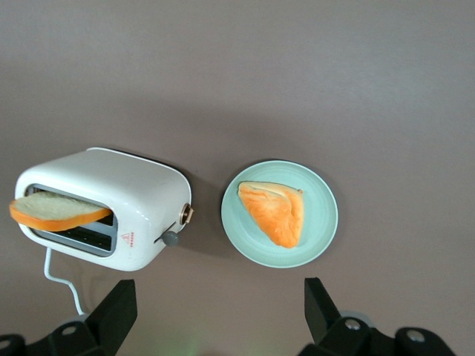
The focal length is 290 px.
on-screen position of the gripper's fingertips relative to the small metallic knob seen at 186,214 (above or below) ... below
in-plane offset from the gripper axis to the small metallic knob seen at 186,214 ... 0.087 metres left / 0.055 metres down
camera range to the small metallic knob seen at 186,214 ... 0.503 metres
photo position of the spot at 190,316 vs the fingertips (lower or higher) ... lower
